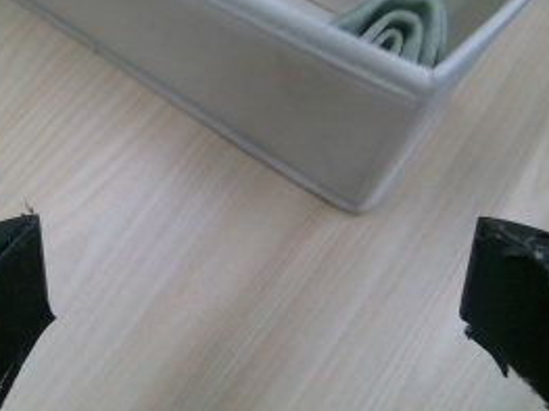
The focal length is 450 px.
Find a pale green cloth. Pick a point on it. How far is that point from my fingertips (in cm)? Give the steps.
Where the fingertips would meet: pixel (251, 241), depth ~ 11.4 cm
Pale green cloth: pixel (395, 17), depth ~ 16.5 cm
Forward = object depth - fingertip depth = 16.5 - 11.4 = 5.1 cm
Right of the fingertips ~ 5.7 cm
Down from the fingertips ~ -7.8 cm
Distance = sqrt(forward**2 + right**2 + down**2) = sqrt(5.1**2 + 5.7**2 + (-7.8)**2) = 10.9 cm
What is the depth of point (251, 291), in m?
0.222
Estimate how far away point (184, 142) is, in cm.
25.5
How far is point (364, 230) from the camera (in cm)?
23.1
